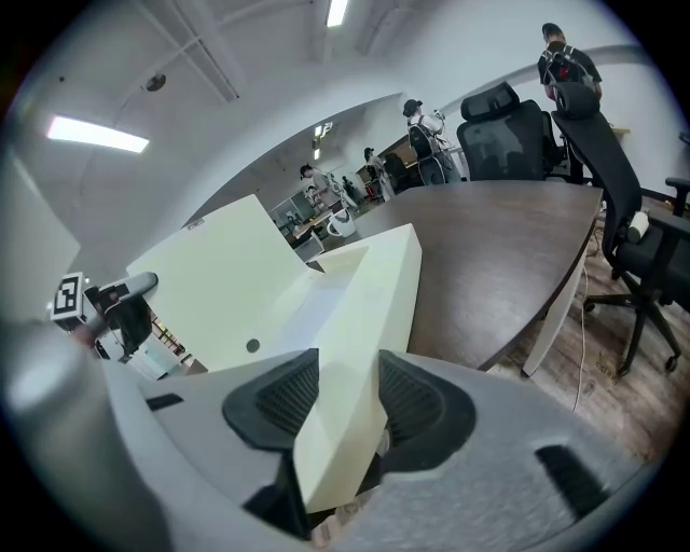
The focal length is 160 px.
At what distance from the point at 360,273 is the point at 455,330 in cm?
11.2

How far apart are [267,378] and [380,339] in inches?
3.19

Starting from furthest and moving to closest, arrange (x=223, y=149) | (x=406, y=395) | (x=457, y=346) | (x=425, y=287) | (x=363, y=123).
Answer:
1. (x=363, y=123)
2. (x=223, y=149)
3. (x=425, y=287)
4. (x=457, y=346)
5. (x=406, y=395)

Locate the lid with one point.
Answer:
(216,291)

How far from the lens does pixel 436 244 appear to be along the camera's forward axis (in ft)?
0.855

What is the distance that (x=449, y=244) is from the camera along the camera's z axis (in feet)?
0.788

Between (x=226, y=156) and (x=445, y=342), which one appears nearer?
(x=445, y=342)

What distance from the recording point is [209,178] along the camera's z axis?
78.55 inches

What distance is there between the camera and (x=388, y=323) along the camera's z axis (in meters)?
0.125

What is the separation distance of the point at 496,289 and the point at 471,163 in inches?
40.81

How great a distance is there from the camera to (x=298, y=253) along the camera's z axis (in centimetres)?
58.4

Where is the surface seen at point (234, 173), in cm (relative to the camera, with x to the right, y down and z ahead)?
(-179.6, -155.8, 207.6)

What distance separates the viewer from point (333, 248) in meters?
0.573

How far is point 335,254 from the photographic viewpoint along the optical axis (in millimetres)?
272

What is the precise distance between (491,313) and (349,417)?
0.490 feet

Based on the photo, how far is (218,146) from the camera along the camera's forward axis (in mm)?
1837

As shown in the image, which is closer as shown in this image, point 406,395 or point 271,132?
point 406,395

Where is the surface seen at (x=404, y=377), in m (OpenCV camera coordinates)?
(0.032, 0.060, 0.078)
